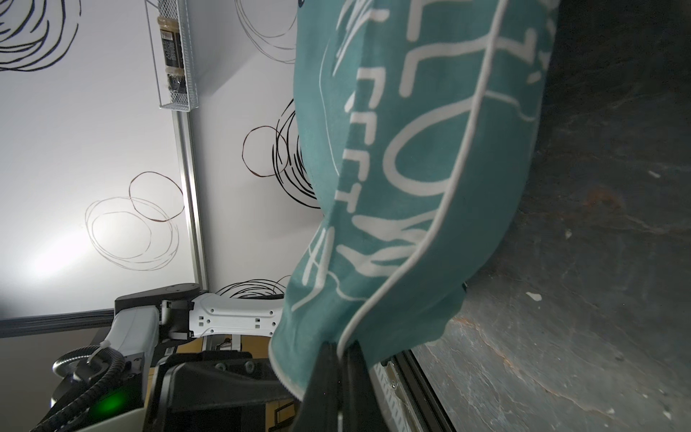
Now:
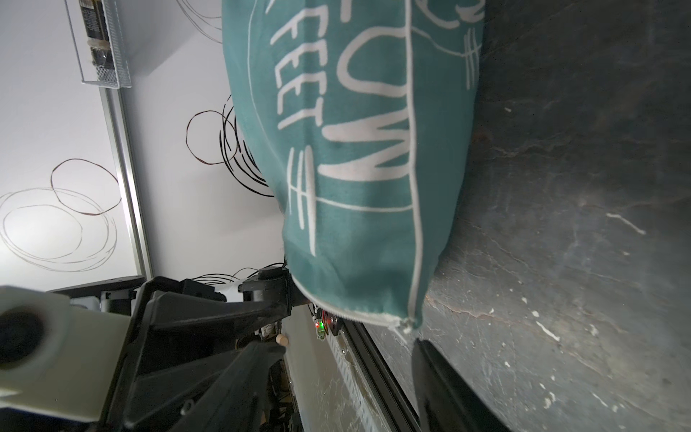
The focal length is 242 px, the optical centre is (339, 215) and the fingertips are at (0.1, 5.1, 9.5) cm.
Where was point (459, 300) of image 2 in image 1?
[558, 381]
